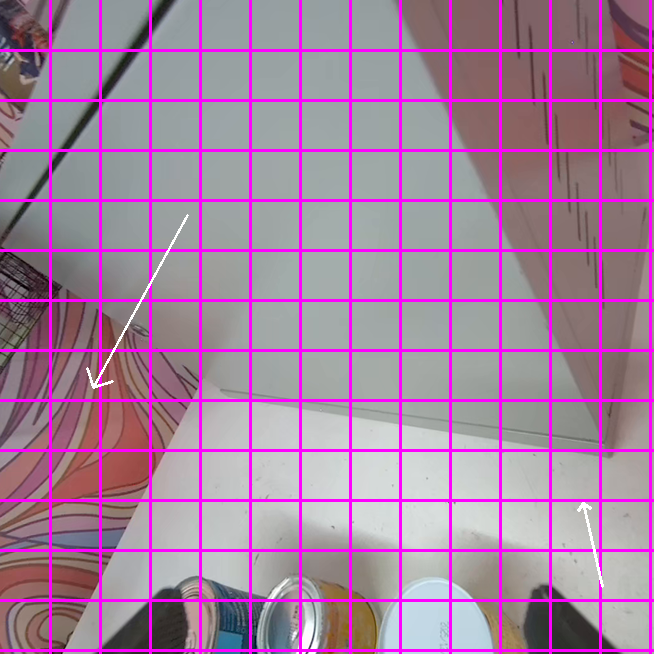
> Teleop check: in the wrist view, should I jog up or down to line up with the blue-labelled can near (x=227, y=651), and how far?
down: 8.1 in
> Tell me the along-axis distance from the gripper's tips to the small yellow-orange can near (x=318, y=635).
about 4.5 in
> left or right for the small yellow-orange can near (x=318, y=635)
left
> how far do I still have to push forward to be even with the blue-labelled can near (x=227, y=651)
about 4.6 in
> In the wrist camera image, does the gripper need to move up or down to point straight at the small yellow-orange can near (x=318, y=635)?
down
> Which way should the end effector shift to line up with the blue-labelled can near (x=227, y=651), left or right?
left
